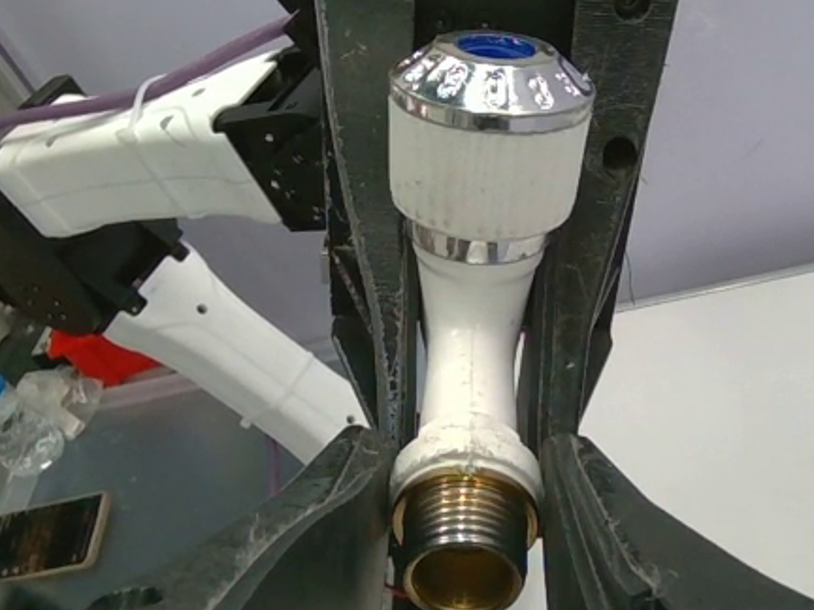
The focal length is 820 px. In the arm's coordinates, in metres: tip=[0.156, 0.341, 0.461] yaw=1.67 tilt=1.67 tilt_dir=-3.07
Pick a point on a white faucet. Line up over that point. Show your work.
White faucet: pixel (475, 317)
Where the gripper would land: (468, 440)
Gap right in the picture ≈ 0.002 m
Gap up in the picture ≈ 0.028 m
Picture right, in the arm's axes = (cos(yaw), sin(yaw)) = (cos(1.67), sin(1.67)) = (-0.099, 0.995)
Picture up, in the arm's axes = (-sin(yaw), cos(yaw)) = (-0.995, -0.099)
Move = gap right × picture right + gap up × picture up = 0.002 × (-0.099, 0.995) + 0.028 × (-0.995, -0.099) = (-0.028, -0.001) m
Goal = tip + move = (0.156, 0.341) + (-0.028, -0.001) = (0.128, 0.340) m
Length of the move = √((-0.028)² + (-0.001)²) = 0.028 m
Already lined up (within 0.02 m)? 0.028 ≥ 0.02, so no
